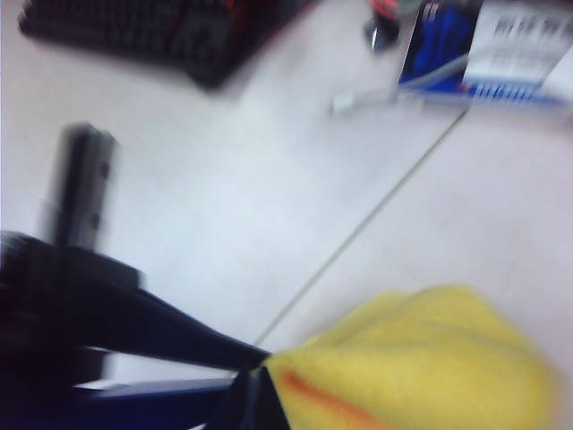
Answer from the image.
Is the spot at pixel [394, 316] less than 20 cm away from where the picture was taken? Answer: No.
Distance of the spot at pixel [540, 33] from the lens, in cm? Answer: Around 34.2 cm.
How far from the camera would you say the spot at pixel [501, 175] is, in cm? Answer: Around 34.3 cm.
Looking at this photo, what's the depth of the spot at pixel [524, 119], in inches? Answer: Roughly 13.8 in.
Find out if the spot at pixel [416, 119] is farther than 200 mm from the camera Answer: Yes.
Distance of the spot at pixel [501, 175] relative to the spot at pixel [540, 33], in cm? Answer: About 12.3 cm, straight-line.
